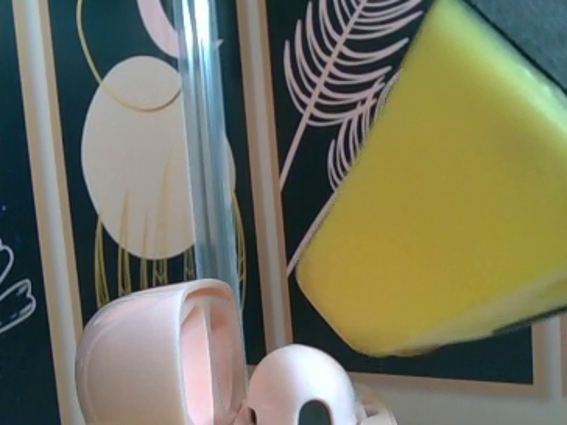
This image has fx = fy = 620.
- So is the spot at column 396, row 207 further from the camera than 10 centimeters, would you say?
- no
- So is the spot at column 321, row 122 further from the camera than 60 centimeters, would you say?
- yes
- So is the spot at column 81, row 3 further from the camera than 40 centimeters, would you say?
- yes
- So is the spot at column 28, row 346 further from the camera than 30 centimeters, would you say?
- yes
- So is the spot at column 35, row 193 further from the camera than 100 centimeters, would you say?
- no
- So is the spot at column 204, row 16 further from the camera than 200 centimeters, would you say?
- no
